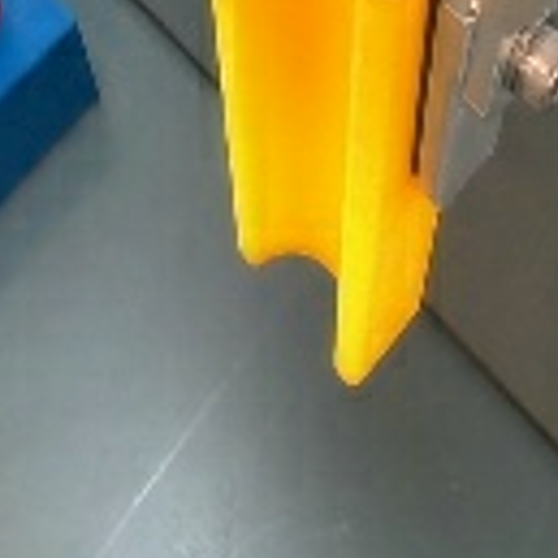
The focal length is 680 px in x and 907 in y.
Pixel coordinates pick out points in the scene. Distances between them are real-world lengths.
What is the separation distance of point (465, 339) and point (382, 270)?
0.19 meters

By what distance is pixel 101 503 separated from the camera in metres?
0.32

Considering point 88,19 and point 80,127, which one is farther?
point 88,19

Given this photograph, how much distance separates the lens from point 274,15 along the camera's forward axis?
0.462 feet

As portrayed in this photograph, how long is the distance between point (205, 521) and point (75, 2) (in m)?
0.25

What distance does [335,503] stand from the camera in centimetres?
31.5

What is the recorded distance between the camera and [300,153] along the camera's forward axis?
0.542 feet

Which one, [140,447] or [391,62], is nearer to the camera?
[391,62]

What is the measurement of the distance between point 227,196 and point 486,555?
0.19 meters

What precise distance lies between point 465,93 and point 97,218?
28.5 cm

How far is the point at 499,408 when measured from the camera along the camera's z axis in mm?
327

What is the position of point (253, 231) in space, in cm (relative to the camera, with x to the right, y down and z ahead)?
(-0.7, -1.0, 18.4)

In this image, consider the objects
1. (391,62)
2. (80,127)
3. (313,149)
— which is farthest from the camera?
(80,127)

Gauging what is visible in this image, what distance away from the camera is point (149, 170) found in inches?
14.75

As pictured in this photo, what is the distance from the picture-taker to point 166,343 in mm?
341

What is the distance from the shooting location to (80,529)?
12.35 inches

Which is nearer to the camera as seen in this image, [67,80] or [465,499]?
[465,499]

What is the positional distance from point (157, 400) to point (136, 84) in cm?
14.5

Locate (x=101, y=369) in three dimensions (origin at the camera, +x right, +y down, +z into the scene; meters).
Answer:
(-0.085, 0.032, 0.338)

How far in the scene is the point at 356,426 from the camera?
32.6 centimetres

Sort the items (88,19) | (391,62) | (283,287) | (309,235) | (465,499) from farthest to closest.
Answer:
1. (88,19)
2. (283,287)
3. (465,499)
4. (309,235)
5. (391,62)

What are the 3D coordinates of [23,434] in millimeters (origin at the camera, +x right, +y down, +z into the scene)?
(-118, 54, 328)
